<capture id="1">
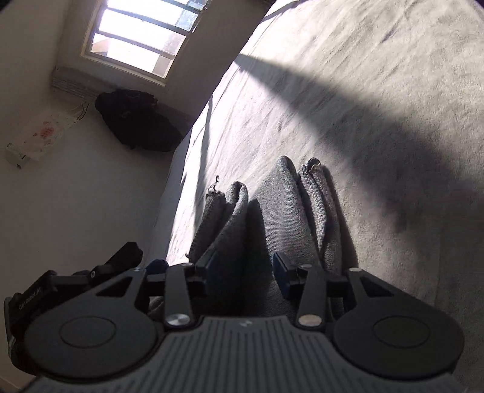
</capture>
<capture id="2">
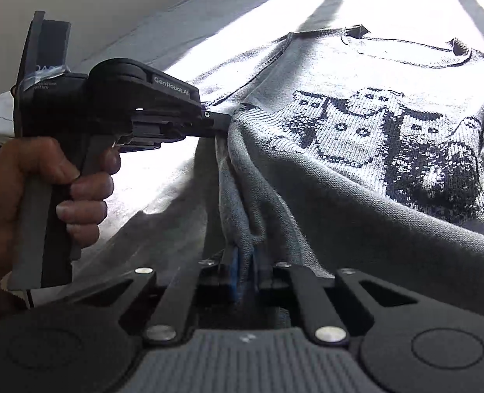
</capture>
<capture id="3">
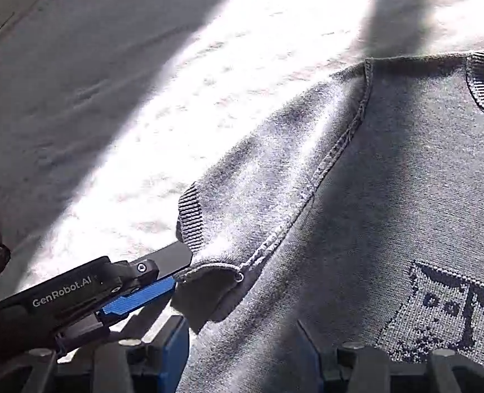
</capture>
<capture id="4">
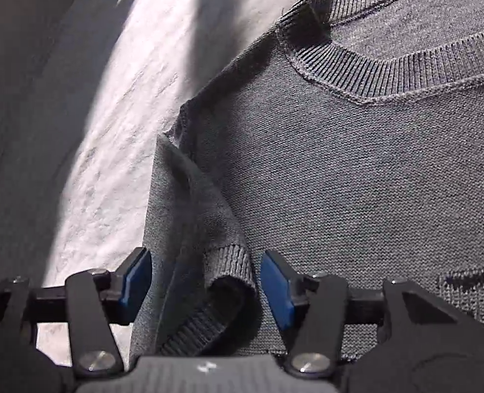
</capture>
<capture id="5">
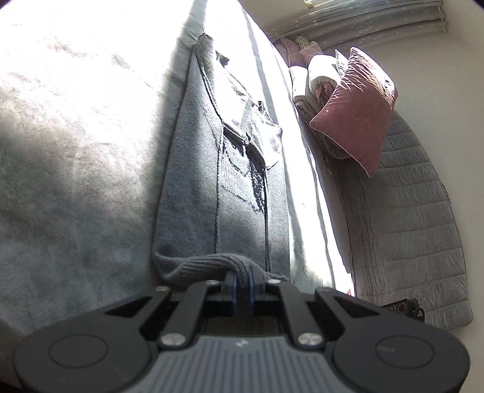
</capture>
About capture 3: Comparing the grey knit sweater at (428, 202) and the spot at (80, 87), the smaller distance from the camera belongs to the grey knit sweater at (428, 202).
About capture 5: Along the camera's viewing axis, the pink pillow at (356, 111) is 0.91 meters out.
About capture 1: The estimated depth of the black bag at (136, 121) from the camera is 2.15 meters.
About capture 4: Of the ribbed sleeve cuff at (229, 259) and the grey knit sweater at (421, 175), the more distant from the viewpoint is the ribbed sleeve cuff.
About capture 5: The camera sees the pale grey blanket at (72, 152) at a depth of 0.14 meters.
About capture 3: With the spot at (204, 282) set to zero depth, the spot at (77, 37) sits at 0.31 meters.
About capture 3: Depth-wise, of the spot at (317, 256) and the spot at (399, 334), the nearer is the spot at (399, 334).
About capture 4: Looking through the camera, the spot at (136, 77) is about 0.36 meters away.
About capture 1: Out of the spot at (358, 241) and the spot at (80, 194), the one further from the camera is the spot at (80, 194).
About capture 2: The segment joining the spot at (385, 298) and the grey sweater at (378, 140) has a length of 0.18 meters.
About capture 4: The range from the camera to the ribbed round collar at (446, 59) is 0.14 meters.
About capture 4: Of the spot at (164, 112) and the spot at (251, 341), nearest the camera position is the spot at (251, 341).
